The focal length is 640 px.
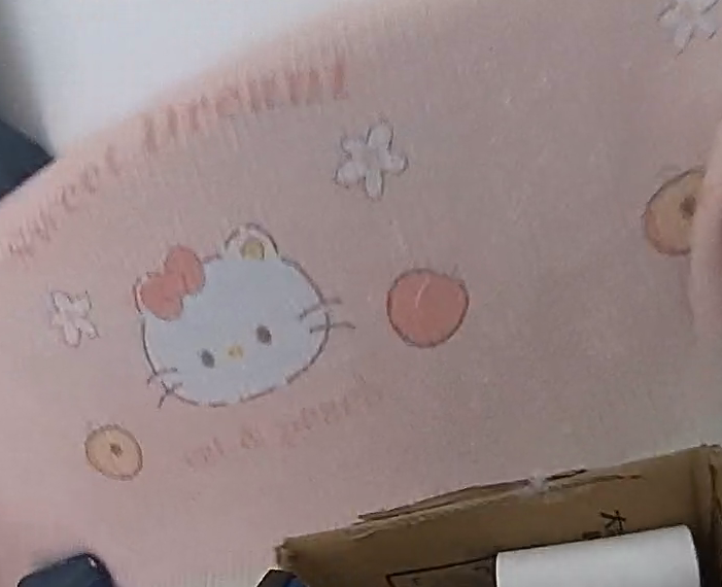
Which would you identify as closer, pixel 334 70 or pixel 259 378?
pixel 334 70

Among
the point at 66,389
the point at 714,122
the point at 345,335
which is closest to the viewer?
the point at 714,122

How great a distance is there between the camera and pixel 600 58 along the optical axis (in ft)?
1.393

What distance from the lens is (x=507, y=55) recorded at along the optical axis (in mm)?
436

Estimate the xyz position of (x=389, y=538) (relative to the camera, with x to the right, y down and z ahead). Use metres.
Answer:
(0.012, 0.129, 0.321)

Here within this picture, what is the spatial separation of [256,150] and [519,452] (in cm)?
33.1

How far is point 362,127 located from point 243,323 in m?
0.190

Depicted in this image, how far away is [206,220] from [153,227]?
0.158 ft

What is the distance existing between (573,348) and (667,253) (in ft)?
0.360

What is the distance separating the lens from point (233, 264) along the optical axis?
51.8 cm

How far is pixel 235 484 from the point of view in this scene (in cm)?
58.7

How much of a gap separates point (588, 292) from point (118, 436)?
1.519 feet

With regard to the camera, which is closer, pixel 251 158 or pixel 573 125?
pixel 573 125

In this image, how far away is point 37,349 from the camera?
22.51 inches

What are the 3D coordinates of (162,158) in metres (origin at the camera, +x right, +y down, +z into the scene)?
(-0.164, -0.112, 0.491)

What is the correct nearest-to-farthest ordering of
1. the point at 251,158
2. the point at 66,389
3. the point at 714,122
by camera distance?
the point at 714,122, the point at 251,158, the point at 66,389

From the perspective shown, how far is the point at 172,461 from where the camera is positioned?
23.47 inches

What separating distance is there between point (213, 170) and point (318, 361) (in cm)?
18.3

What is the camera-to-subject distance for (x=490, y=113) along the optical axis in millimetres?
451

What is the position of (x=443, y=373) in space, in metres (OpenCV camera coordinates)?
(0.068, 0.066, 0.521)

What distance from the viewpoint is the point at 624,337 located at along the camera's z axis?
0.478 meters

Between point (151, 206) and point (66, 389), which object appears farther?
point (66, 389)

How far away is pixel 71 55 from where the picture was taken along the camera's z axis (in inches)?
20.80
